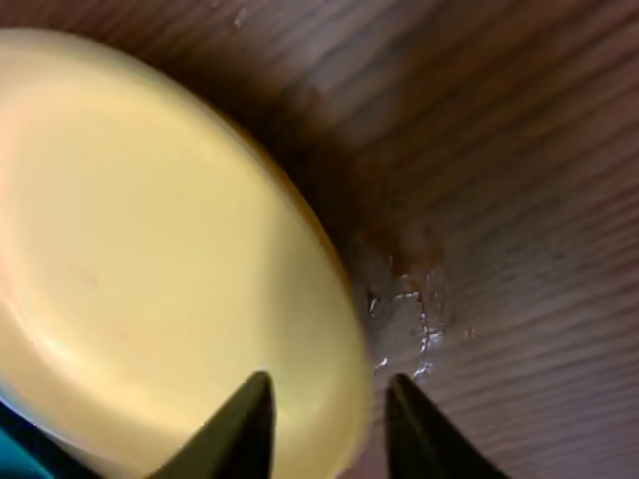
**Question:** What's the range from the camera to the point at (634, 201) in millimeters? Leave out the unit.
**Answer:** 141

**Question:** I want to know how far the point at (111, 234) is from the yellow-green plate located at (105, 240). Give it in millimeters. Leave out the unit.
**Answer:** 4

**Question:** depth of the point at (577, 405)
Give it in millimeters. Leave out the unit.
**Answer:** 181

